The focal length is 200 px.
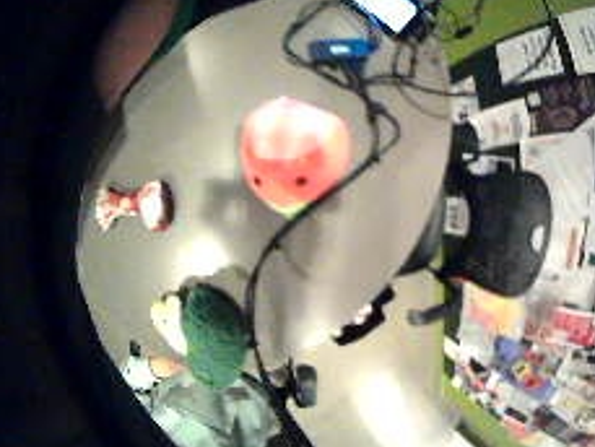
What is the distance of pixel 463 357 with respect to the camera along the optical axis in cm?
82.9

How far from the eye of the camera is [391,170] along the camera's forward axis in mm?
273

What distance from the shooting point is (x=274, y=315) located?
1.043 ft

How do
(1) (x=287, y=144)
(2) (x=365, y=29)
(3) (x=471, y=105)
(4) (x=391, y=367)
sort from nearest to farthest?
(1) (x=287, y=144)
(2) (x=365, y=29)
(3) (x=471, y=105)
(4) (x=391, y=367)

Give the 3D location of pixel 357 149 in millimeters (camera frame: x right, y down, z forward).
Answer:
(83, -109, 268)

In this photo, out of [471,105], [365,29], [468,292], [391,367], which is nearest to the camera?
[365,29]

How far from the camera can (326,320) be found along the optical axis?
324 mm

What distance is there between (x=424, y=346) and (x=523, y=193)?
4.740 ft

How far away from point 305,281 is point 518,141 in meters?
0.87

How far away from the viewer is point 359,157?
0.27m

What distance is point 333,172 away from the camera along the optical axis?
0.550 feet

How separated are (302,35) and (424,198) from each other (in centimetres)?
34.5

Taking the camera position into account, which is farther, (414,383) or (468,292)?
(414,383)

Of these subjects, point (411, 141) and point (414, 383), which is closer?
point (411, 141)

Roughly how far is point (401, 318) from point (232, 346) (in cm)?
124.8

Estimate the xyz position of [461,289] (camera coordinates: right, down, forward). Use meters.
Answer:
(0.555, 0.259, 0.516)

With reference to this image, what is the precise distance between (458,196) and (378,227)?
81.4 centimetres

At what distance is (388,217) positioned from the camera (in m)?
0.29

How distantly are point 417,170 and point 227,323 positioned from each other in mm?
387

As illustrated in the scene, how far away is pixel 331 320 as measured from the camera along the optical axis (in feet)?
1.06

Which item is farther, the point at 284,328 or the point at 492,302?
the point at 492,302

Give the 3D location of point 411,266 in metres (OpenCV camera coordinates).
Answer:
(0.431, 0.178, 0.670)

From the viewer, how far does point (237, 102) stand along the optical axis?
25.5 cm
